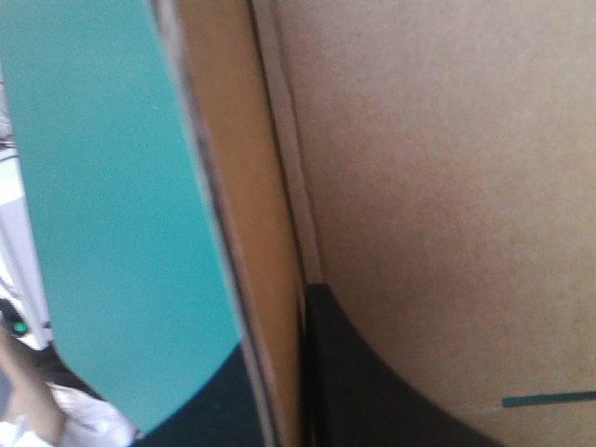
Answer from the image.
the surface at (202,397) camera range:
2.8 inches
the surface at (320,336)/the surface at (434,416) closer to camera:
The surface at (434,416)
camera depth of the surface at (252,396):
2.8 inches
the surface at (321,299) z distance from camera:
4.2 inches
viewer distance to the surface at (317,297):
4.3 inches
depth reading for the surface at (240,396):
2.8 inches
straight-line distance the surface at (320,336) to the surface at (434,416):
1.2 inches
